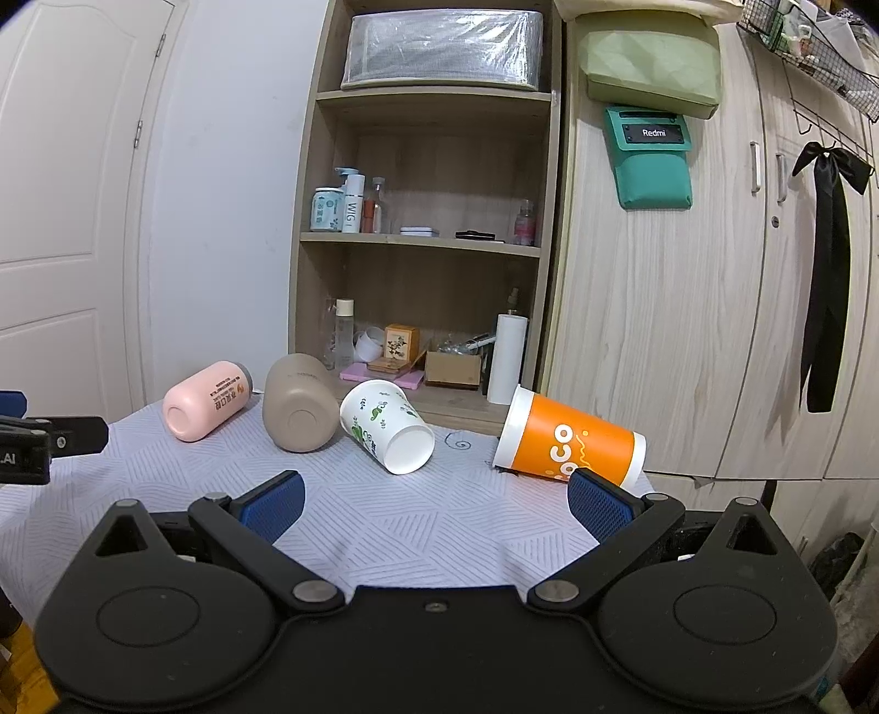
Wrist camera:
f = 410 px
<question>Would a rightward swipe starting at the pink bottle at x=196, y=405, as seen by the camera, head toward the orange paper cup?
[1] yes
[2] no</question>
<answer>[1] yes</answer>
<question>After spinning the image half a turn, is the beige tumbler on the right-hand side?
[1] yes
[2] no</question>
<answer>[1] yes</answer>
<question>Explaining to a person looking back at the camera: is the beige tumbler on their left or right relative to the orange paper cup?
[1] right
[2] left</question>
<answer>[1] right</answer>
